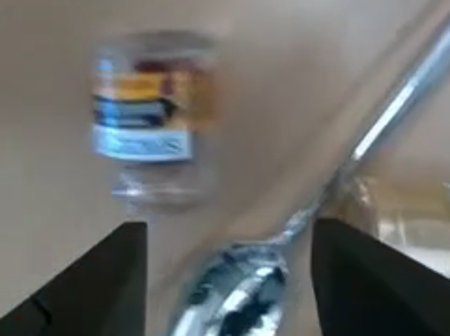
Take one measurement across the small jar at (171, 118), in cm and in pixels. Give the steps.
True size ≈ 3.7 cm
Endpoints: (94, 118), (213, 118)
Size in the image = 213 − 94 = 119 px
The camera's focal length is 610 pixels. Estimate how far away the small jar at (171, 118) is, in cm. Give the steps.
Distance = focal length × true size / size in the image = 610 × 3.7 / 119 = 19.0 cm
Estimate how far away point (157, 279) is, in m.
0.239
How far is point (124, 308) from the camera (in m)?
0.080
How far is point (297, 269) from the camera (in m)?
0.238
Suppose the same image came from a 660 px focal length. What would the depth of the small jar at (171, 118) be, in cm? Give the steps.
Distance = focal length × true size / size in the image = 660 × 3.7 / 119 = 20.5 cm
